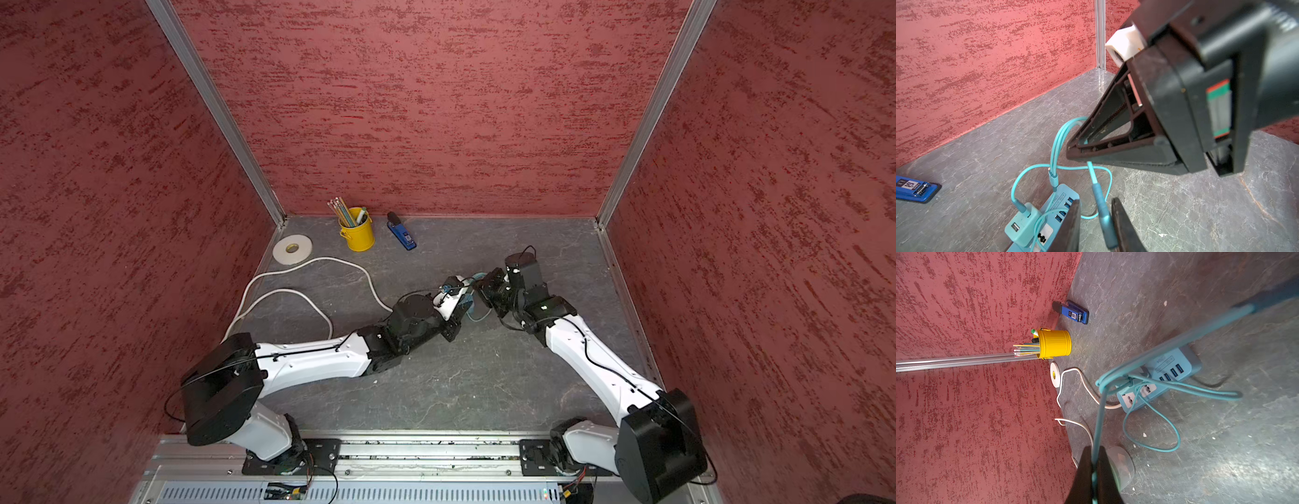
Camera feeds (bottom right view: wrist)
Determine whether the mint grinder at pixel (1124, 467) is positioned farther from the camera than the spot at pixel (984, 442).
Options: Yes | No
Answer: No
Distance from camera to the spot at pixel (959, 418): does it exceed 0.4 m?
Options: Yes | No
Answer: Yes
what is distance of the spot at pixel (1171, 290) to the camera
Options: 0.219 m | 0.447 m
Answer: 0.219 m
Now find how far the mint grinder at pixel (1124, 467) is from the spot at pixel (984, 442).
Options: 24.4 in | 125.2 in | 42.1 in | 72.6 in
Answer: 24.4 in
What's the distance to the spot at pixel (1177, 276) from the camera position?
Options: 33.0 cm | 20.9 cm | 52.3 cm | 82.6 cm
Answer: 20.9 cm
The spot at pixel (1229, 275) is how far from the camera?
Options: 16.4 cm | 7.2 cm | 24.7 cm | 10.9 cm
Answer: 16.4 cm
